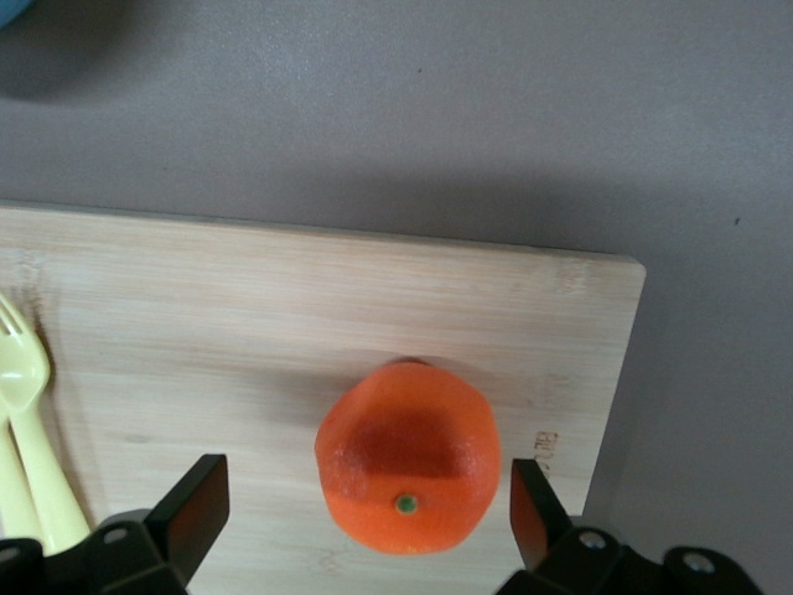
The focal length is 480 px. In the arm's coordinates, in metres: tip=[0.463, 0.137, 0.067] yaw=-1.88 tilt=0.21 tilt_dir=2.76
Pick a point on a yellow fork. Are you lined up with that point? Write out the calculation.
Yellow fork: at (25, 373)
Where the gripper would land: (371, 470)
Offset right in the picture ≈ -0.159 m
Offset up in the picture ≈ 0.017 m
Picture right, in the arm's axes = (cos(yaw), sin(yaw)) = (cos(-1.88), sin(-1.88)) = (-0.304, -0.953)
Picture up, in the arm's axes = (-sin(yaw), cos(yaw)) = (0.953, -0.304)
Move = offset right · picture right + offset up · picture up = -0.159 · (-0.304, -0.953) + 0.017 · (0.953, -0.304) = (0.065, 0.146) m
Target = tip + move = (0.463, 0.137) + (0.065, 0.146) = (0.528, 0.283) m
Distance to move = √(0.065² + 0.146²) = 0.160 m
Lined up (within 0.02 m)? 0.160 ≥ 0.02, so no
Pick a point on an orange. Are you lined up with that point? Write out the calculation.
Orange: at (408, 458)
Where the gripper would land: (371, 470)
Offset right in the picture ≈ 0.013 m
Offset up in the picture ≈ 0.003 m
Picture right, in the arm's axes = (cos(yaw), sin(yaw)) = (cos(-1.88), sin(-1.88)) = (-0.304, -0.953)
Picture up, in the arm's axes = (-sin(yaw), cos(yaw)) = (0.953, -0.304)
Move = offset right · picture right + offset up · picture up = 0.013 · (-0.304, -0.953) + 0.003 · (0.953, -0.304) = (-0.001, -0.013) m
Target = tip + move = (0.463, 0.137) + (-0.001, -0.013) = (0.462, 0.124) m
Distance to move = √((-0.001)² + (-0.013)²) = 0.013 m
Lined up (within 0.02 m)? 0.013 < 0.02, so yes
